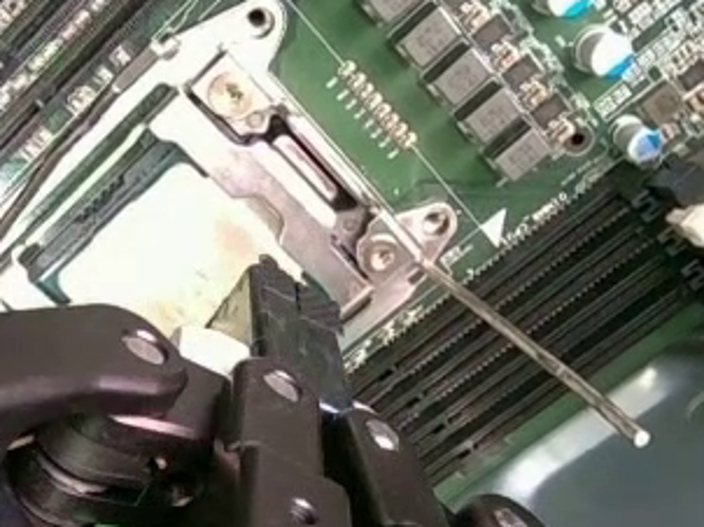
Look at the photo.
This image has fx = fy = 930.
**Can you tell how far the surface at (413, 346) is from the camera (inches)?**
8.3 in.

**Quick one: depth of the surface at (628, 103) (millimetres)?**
199 mm.

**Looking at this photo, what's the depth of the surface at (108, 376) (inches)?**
4.1 in.

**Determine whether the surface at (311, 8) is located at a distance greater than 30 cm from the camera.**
No.

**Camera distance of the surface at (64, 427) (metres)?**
0.106 m.

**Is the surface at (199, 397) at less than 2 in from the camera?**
No.

